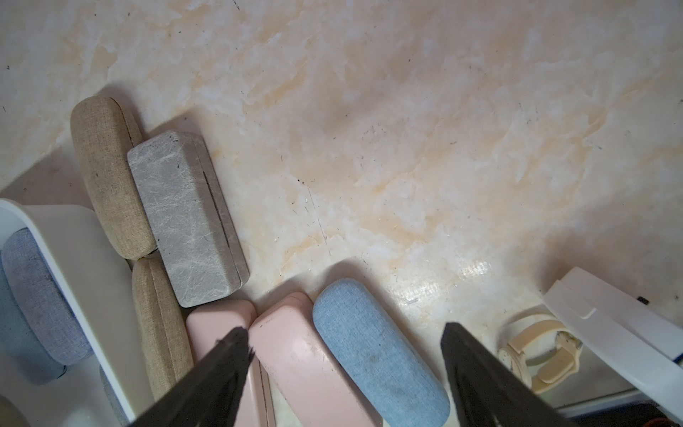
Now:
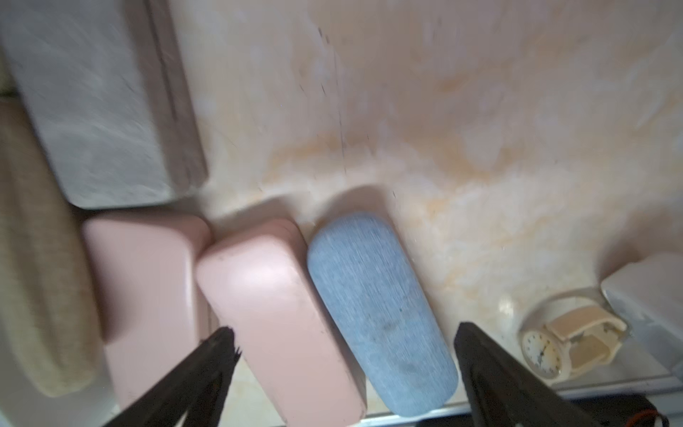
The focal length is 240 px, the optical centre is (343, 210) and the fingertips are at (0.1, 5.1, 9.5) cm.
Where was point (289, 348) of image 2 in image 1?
[313, 387]
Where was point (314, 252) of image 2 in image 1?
[315, 312]
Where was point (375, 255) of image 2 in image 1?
[353, 307]
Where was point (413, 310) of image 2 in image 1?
[389, 343]
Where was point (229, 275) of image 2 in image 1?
[267, 337]
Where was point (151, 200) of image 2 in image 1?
[220, 297]
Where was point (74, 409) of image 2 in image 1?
out of view
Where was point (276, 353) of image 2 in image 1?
[306, 392]
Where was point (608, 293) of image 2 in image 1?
[547, 308]
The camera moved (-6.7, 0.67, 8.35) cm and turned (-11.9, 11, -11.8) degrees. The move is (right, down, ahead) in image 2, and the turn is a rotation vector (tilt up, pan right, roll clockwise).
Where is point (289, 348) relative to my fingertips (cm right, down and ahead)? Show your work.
In image 1: (313, 387)
Lens distortion: small
Without the rotation = (313, 387) rotated by (11.9, -11, 11.8) degrees = (242, 313)
Disparity in x = 242 - 289 = -47 px
Pixels from centre = 242 - 343 = -101 px
Depth = (focal length * move right - pixels from centre * move ahead) / disparity = (240 * (-6.7) - (-101) * 8.35) / (-47) = (-1608 - (-843.35)) / (-47) = -764.65 / (-47) = 16.3 cm
Right of the camera ≈ -3.7 cm
Down from the camera ≈ 8.8 cm
Offset = (right, down, depth) - fingertips = (-3.7, 8.8, 16.3) - (0.1, 5.1, 9.5) = (-3.8, 3.7, 6.8) cm
Would closing now pinch that exact spot? no
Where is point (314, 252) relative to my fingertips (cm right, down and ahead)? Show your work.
In image 1: (315, 312)
Lens distortion: small
Without the rotation = (315, 312) rotated by (11.9, -11, 11.8) degrees = (255, 249)
Disparity in x = 255 - 314 = -59 px
Pixels from centre = 255 - 343 = -88 px
Depth = (focal length * move right - pixels from centre * move ahead) / disparity = (240 * (-6.7) - (-88) * 8.35) / (-59) = (-1608 - (-734.8)) / (-59) = -873.2 / (-59) = 14.8 cm
Right of the camera ≈ -1.7 cm
Down from the camera ≈ 2.4 cm
Offset = (right, down, depth) - fingertips = (-1.7, 2.4, 14.8) - (0.1, 5.1, 9.5) = (-1.8, -2.7, 5.3) cm
Would closing now pinch that exact spot? no
